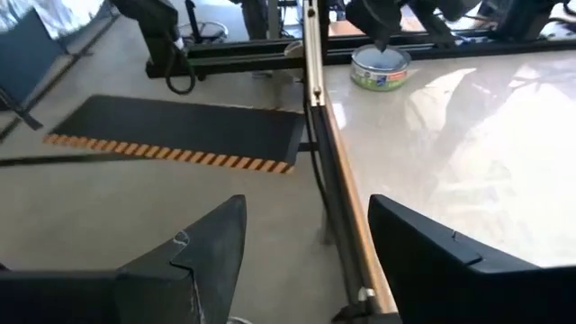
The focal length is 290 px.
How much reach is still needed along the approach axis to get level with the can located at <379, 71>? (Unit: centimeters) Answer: 35.1 cm
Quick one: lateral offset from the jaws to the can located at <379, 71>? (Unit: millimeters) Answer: 125 mm right
